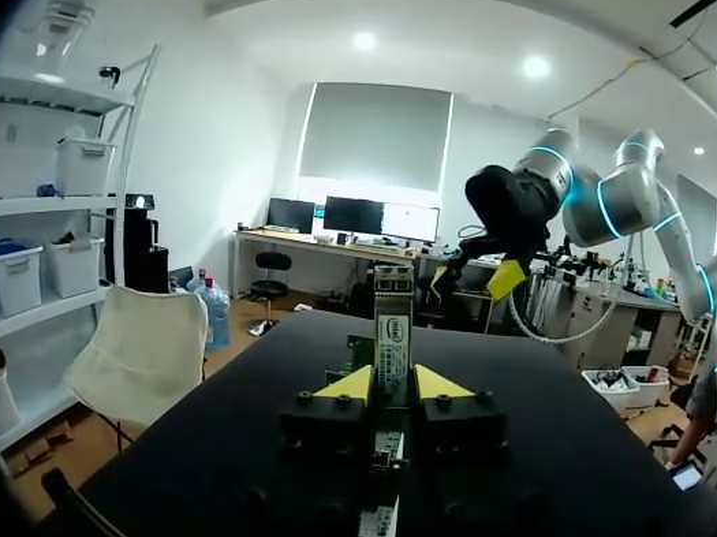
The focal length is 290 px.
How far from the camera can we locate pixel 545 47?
1.375 metres

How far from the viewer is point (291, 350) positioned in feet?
1.739

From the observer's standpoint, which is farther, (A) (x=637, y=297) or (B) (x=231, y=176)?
(B) (x=231, y=176)

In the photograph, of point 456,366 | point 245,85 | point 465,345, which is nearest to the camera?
point 456,366

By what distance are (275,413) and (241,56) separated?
2959mm

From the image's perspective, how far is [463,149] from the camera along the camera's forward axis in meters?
2.737

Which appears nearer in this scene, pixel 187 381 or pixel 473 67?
pixel 187 381

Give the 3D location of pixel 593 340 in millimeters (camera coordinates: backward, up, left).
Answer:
(-1384, -503, -1528)

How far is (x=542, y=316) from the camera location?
2.167m

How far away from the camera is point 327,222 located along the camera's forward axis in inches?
116.40

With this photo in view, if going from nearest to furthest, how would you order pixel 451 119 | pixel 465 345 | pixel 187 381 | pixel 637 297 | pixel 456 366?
pixel 456 366 < pixel 465 345 < pixel 187 381 < pixel 637 297 < pixel 451 119

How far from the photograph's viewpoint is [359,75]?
2.718 meters

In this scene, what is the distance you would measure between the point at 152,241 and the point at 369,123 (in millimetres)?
2499

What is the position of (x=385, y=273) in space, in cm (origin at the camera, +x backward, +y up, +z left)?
(-11.6, -0.2, -1.1)

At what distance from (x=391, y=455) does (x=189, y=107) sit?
2516 mm

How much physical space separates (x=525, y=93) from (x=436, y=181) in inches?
55.24

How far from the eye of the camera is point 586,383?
0.414 m

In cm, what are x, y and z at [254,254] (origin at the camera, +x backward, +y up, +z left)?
(-304.3, 14.4, 115.4)

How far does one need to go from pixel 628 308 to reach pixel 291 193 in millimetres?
3468

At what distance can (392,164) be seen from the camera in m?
2.938

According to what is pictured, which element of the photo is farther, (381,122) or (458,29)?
(381,122)

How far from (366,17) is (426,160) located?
1.639m

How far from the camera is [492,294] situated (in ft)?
0.837
